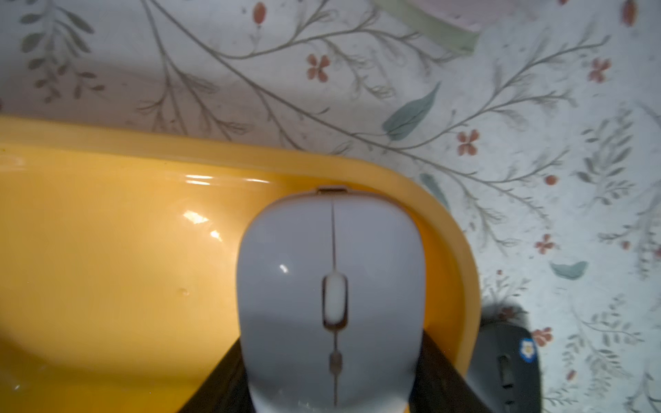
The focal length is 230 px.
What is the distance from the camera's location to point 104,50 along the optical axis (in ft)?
0.34

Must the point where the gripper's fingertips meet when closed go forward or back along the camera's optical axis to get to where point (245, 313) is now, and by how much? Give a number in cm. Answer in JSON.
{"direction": "back", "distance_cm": 3.4}

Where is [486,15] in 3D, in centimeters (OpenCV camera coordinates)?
(7.4, -8.4, 10.9)

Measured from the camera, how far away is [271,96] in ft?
0.38

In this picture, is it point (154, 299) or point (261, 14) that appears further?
point (154, 299)

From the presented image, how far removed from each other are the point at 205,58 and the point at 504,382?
0.770 ft

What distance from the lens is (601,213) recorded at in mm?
144

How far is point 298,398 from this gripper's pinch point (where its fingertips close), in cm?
3.2

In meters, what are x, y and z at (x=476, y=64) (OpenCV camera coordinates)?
(0.075, -0.067, 0.118)

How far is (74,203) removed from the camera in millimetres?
115

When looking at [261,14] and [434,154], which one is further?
[434,154]

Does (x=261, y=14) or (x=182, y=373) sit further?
(x=182, y=373)

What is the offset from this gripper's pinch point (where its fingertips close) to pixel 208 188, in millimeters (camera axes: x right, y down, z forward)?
(-62, -59, 23)

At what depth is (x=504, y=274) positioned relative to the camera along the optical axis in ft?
0.49

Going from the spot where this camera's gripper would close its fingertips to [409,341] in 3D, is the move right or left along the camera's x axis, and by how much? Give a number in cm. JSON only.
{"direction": "right", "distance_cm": 2.2}

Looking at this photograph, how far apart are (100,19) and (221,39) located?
0.169 ft

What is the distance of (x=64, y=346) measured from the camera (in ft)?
0.43

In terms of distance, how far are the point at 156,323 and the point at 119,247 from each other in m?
0.05

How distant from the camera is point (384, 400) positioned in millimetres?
67

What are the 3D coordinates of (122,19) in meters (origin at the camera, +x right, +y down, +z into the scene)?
(-0.092, -0.078, 0.102)

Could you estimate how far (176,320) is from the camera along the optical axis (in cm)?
13.3

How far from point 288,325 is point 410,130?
106 millimetres

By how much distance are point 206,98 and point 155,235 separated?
71 millimetres

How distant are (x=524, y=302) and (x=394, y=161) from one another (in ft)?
0.43

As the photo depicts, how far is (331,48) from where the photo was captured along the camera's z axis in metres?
0.11
